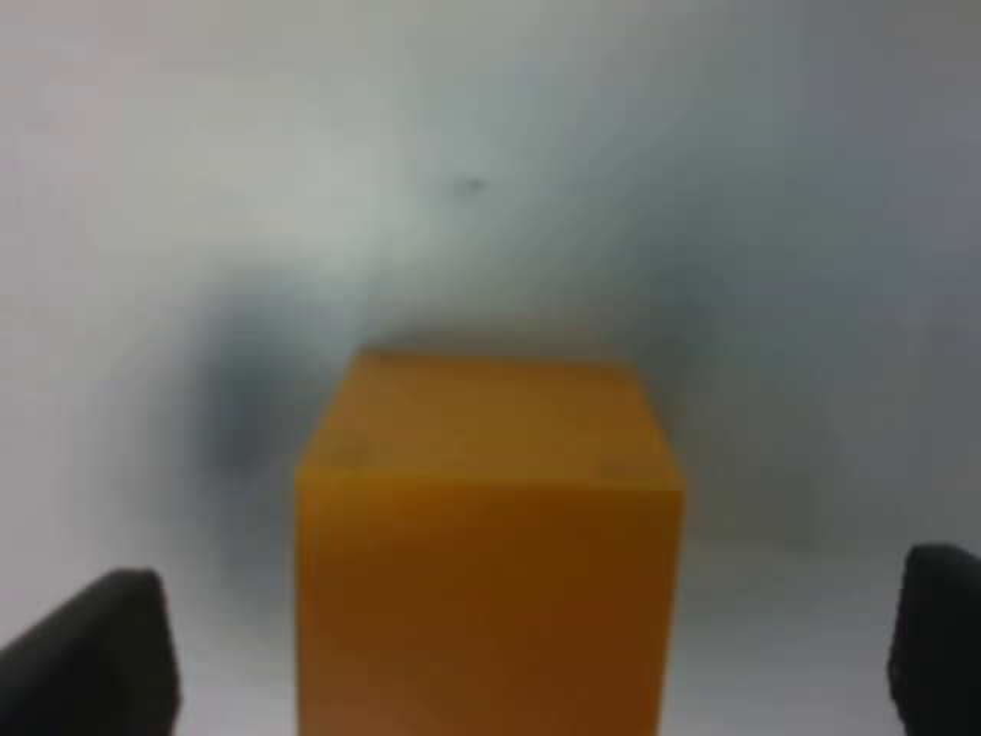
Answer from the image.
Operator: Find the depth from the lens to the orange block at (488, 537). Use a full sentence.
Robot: The depth of the orange block at (488, 537) is 9.7 centimetres.
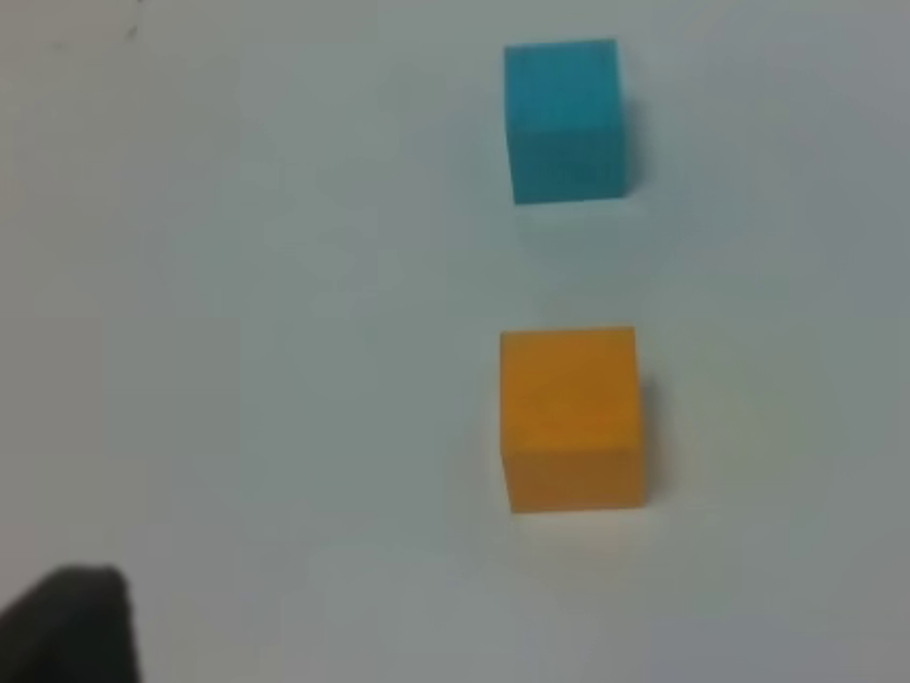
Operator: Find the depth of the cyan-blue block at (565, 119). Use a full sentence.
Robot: The depth of the cyan-blue block at (565, 119) is 43.3 centimetres.
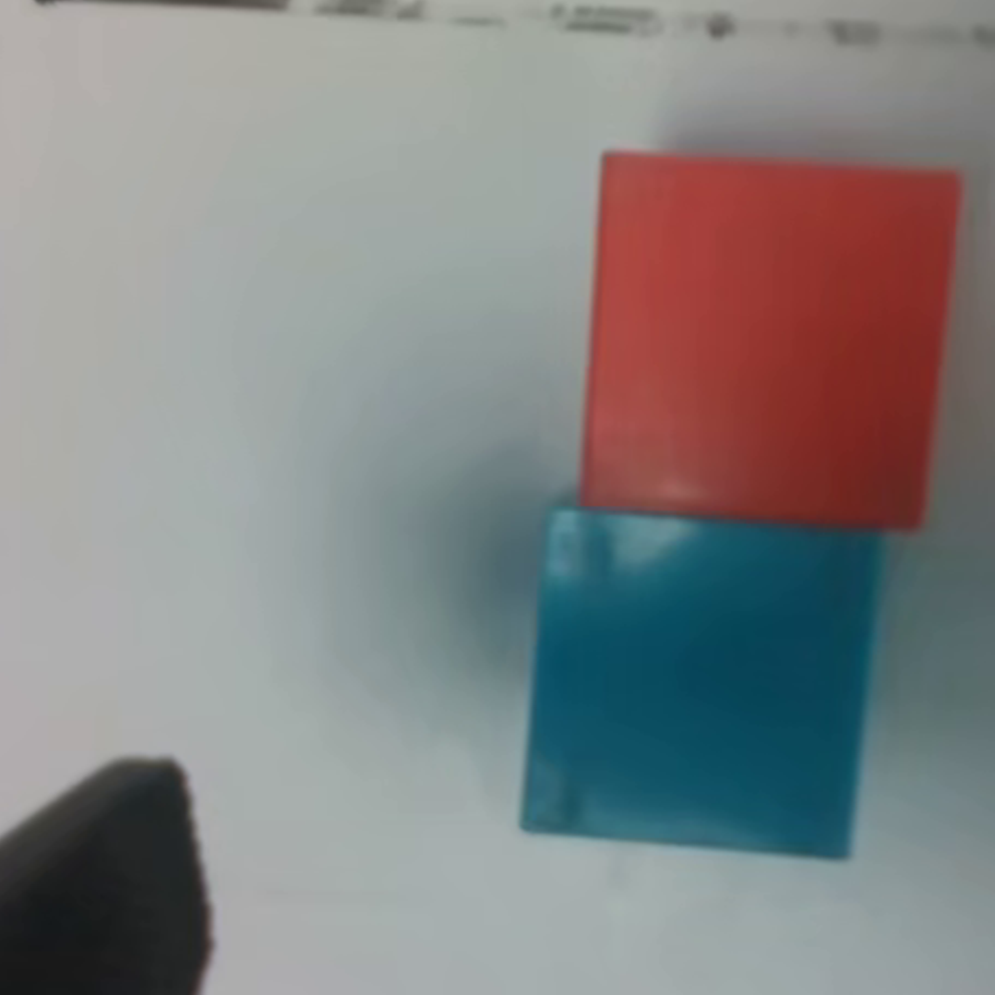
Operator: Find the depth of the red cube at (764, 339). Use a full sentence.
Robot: The depth of the red cube at (764, 339) is 16.3 centimetres.
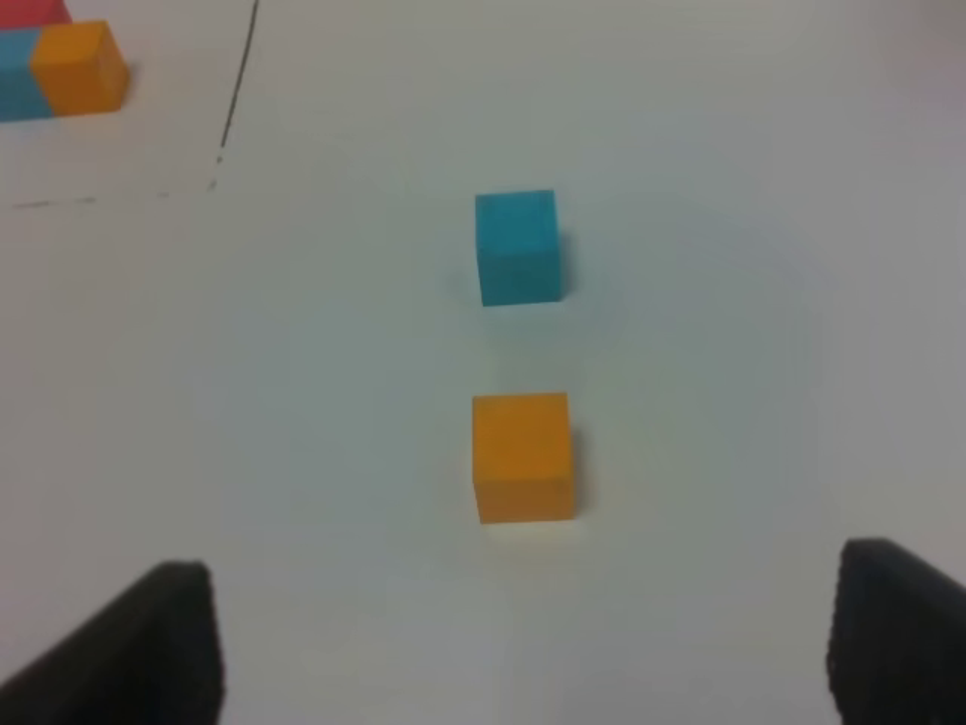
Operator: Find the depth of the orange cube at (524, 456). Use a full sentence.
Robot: The depth of the orange cube at (524, 456) is 36.4 centimetres.
